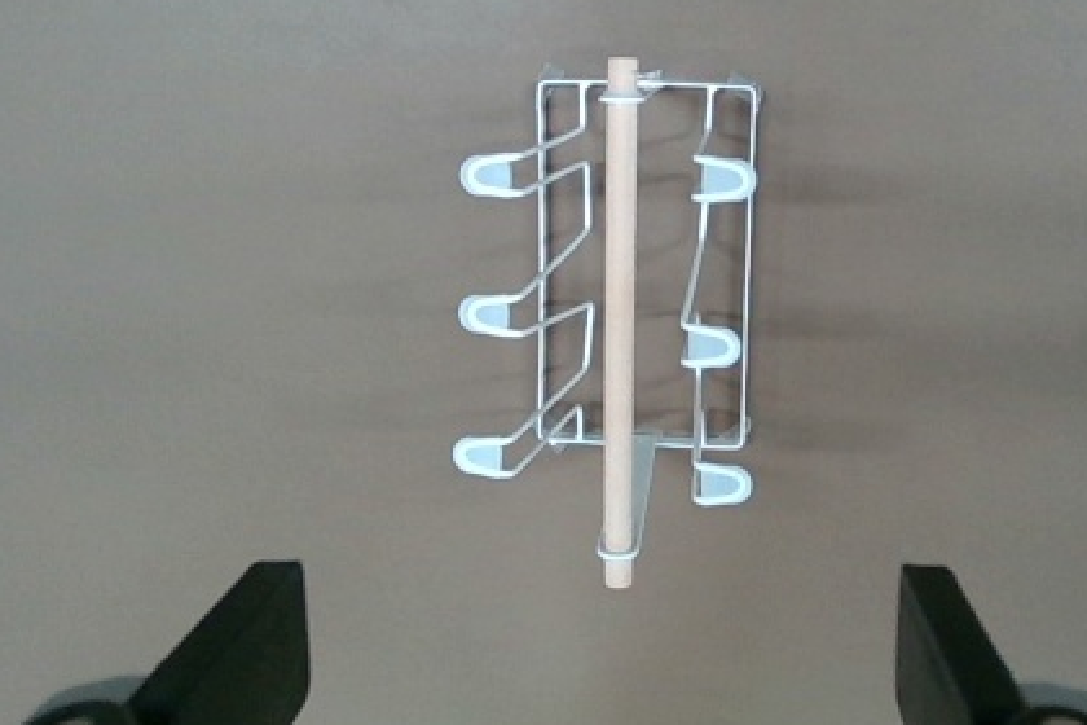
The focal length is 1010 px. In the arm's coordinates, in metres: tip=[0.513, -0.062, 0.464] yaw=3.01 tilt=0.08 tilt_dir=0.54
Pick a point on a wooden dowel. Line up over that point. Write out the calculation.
Wooden dowel: pixel (625, 68)
Going straight down, the gripper lands at: (693, 245)
Gap right in the picture ≈ -0.023 m
Gap up in the picture ≈ 0.102 m
Picture right, in the arm's axes = (cos(yaw), sin(yaw)) = (cos(3.01), sin(3.01)) = (-0.991, 0.131)
Picture up, in the arm's axes = (-sin(yaw), cos(yaw)) = (-0.131, -0.991)
Move = gap right * picture right + gap up * picture up = -0.023 * (-0.991, 0.131) + 0.102 * (-0.131, -0.991) = (0.009, -0.104) m
Goal = tip + move = (0.513, -0.062) + (0.009, -0.104) = (0.522, -0.166) m
Distance to move = sqrt(0.009^2 + (-0.104)^2) = 0.104 m
Lined up before moving (within 0.02 m)? 0.104 >= 0.02, so no
